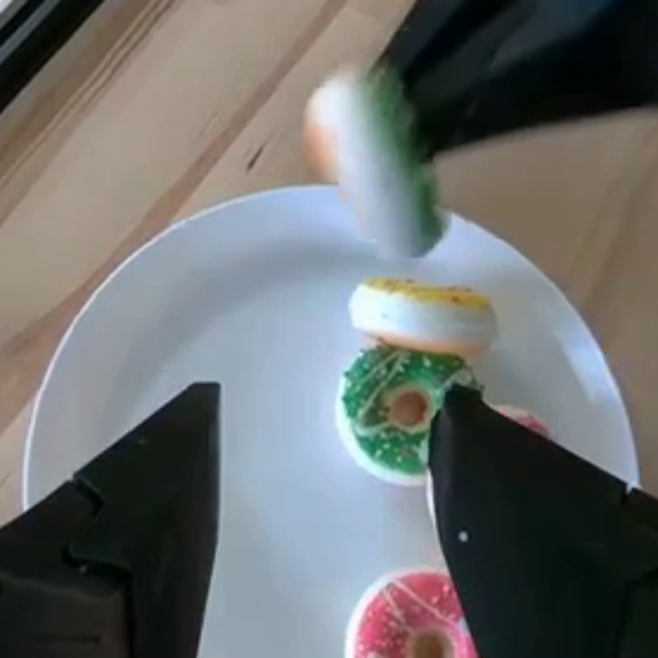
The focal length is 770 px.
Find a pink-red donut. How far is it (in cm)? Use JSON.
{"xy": [410, 635], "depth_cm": 23.7}
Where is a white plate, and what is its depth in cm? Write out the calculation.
Position in the image: (145, 344)
Endpoints: (155, 238), (433, 567)
Size in pixels = sqrt((433 - 155)^2 + (567 - 238)^2) = 431 px
True size ≈ 15.3 cm
Depth = focal length * true size / size in pixels = 770 * 15.3 / 431 = 27.3 cm
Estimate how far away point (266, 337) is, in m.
0.292
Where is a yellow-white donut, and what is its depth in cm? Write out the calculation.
Position in the image: (417, 311)
Endpoints: (348, 304), (495, 328)
Size in pixels = sqrt((495 - 348)^2 + (328 - 304)^2) = 149 px
True size ≈ 5.1 cm
Depth = focal length * true size / size in pixels = 770 * 5.1 / 149 = 26.4 cm
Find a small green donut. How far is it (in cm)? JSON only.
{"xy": [401, 408], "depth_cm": 26.8}
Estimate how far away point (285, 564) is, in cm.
26.2
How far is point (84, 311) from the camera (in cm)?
27.9
